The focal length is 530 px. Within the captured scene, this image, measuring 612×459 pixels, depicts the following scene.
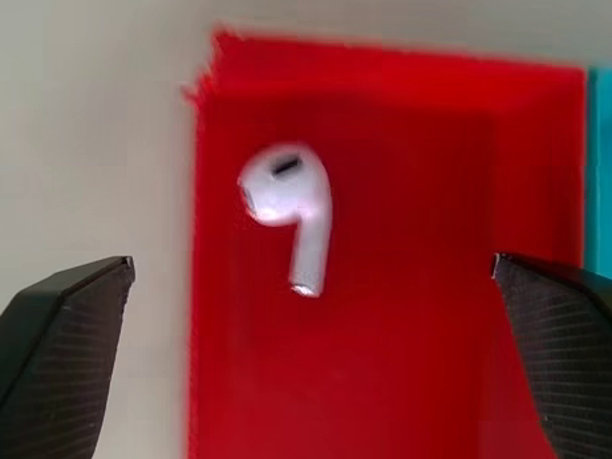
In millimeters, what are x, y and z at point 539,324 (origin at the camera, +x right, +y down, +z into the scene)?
(39, 16, 88)

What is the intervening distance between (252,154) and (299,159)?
0.055ft

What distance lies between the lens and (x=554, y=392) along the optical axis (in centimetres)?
8.3

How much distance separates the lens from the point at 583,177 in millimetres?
143

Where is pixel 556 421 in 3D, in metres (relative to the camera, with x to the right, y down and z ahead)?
(0.039, 0.030, 0.082)

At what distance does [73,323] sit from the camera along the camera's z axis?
0.244 ft

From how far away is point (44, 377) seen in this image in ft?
0.211

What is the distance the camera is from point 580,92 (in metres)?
0.142

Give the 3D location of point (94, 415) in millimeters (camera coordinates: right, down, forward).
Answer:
(-33, 29, 81)

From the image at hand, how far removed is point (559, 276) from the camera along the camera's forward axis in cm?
8.3

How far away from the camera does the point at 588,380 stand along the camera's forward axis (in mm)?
73

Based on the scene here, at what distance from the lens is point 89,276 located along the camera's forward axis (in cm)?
8.4

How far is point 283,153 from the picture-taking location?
14.5 centimetres
